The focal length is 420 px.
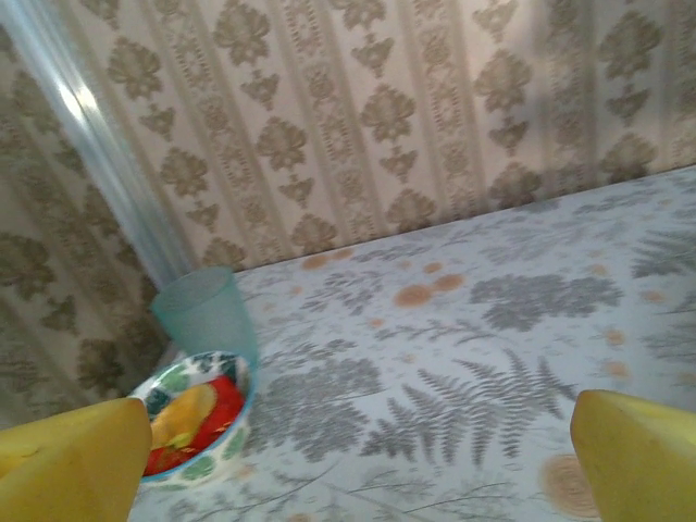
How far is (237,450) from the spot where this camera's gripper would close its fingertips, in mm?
253

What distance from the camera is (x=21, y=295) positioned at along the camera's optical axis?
404 mm

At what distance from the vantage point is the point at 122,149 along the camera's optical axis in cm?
54.8

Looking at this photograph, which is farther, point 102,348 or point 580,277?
point 102,348

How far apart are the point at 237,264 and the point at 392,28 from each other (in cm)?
38.3

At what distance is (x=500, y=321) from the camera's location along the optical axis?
381 millimetres

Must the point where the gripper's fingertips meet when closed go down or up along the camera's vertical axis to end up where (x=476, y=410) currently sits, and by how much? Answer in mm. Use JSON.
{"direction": "down", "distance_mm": 74}

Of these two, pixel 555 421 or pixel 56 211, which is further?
pixel 56 211

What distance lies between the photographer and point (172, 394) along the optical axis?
360 mm

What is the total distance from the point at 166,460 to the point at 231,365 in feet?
0.280

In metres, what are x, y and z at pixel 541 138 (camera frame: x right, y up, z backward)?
(0.239, 0.155, -0.531)

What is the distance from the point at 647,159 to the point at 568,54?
17.5 centimetres

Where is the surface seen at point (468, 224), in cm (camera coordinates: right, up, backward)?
(15.4, 4.9, -55.9)

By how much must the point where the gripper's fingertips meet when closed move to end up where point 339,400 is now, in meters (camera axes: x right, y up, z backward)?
(-0.012, -0.082, -0.260)

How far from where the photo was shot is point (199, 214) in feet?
1.976

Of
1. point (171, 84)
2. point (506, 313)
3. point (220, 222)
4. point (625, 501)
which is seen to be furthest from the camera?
point (220, 222)

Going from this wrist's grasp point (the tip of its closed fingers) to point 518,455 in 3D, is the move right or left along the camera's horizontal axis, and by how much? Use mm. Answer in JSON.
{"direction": "right", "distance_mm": 105}

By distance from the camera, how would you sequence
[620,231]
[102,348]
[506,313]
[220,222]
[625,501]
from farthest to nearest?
[220,222] > [102,348] > [620,231] > [506,313] > [625,501]

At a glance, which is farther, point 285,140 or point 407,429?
point 285,140

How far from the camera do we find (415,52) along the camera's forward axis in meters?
0.491

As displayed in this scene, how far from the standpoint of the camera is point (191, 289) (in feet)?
1.301

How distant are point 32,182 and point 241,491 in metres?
0.386

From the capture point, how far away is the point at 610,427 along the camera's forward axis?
8.1 centimetres

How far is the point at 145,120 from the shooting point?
54.0 centimetres

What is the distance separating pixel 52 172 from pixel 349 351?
0.389 meters

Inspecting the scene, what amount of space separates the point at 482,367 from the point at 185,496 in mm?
248

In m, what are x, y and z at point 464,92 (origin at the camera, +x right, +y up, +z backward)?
(0.137, 0.204, -0.510)
